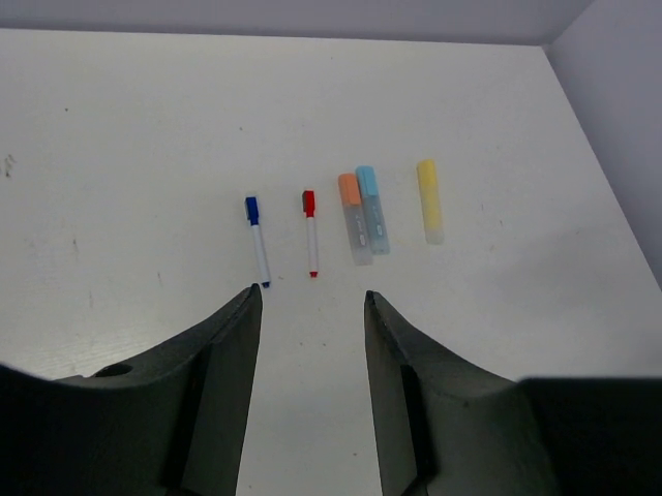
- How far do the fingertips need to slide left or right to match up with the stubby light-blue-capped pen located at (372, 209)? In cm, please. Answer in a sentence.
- Centering the tool tip on the stubby light-blue-capped pen located at (372, 209) calls for a sideways translation of 5.7 cm to the right.
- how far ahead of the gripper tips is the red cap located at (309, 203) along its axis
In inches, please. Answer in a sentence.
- The gripper's remaining advance to be level with the red cap located at (309, 203) is 10.7 in.
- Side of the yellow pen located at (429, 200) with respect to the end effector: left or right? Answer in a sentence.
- With the gripper as reference, the yellow pen located at (429, 200) sits to the right.
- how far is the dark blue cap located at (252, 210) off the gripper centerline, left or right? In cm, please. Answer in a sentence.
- In the left-right direction, the dark blue cap located at (252, 210) is displaced from the claw by 8.4 cm to the left.
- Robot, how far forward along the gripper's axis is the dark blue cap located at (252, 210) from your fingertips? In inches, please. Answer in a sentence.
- In the pointing direction, the distance still to close between the jaws and the dark blue cap located at (252, 210) is 9.7 in.
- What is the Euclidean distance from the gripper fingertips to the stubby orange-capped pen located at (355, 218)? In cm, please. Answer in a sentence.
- The distance from the fingertips to the stubby orange-capped pen located at (355, 218) is 35.6 cm.
